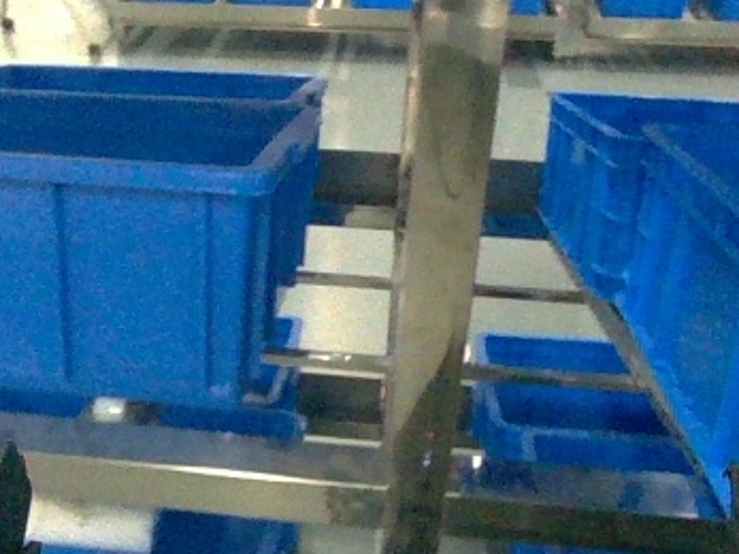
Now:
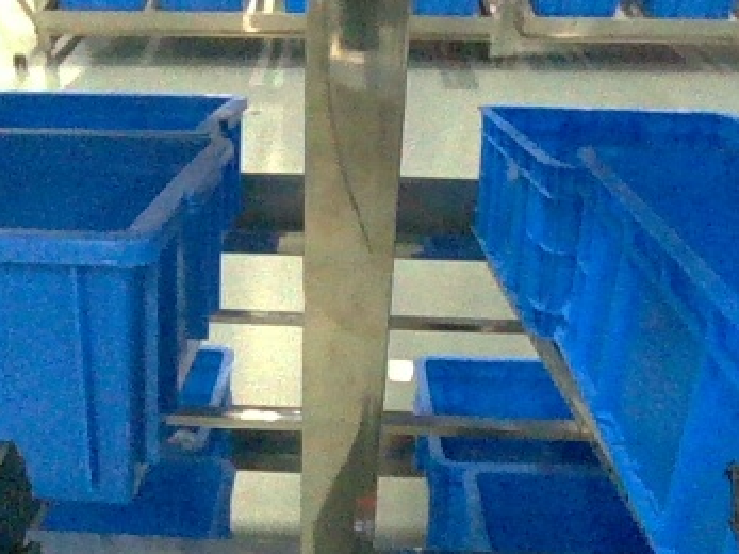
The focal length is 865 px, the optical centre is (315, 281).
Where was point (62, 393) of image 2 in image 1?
[185, 306]
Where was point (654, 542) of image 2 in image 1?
[704, 462]
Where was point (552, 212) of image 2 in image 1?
[617, 182]
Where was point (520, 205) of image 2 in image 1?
[586, 179]
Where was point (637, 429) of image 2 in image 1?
[690, 368]
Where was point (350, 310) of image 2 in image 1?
[448, 225]
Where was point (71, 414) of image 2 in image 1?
[191, 326]
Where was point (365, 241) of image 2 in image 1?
[465, 165]
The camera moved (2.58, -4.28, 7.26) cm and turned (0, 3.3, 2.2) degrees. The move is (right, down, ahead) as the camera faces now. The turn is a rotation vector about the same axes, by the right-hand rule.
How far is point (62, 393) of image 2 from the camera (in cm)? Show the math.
Same point in image 1: (185, 306)
Lens distortion: small
Corrected for the turn = (185, 306) rotated by (0, -3.3, -2.2) degrees = (135, 312)
Parallax in y = 312 - 393 = -81 px
Pixels from centre = 312 - 281 = 31 px
Depth = (focal length × move down - pixels from centre × move ahead) / parallax = (865 × (-4.28) - 31 × 7.26) / (-81) = (-3702.2 - 225.06) / (-81) = -3927.26 / (-81) = 48.5 cm
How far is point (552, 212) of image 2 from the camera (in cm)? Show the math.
Same point in image 1: (617, 182)
Lens distortion: small
Corrected for the turn = (617, 182) rotated by (0, -3.3, -2.2) degrees = (558, 173)
Parallax in y = 173 - 212 = -39 px
Pixels from centre = 173 - 281 = -108 px
Depth = (focal length × move down - pixels from centre × move ahead) / parallax = (865 × (-4.28) - (-108) × 7.26) / (-39) = (-3702.2 - (-784.08)) / (-39) = -2918.12 / (-39) = 74.8 cm
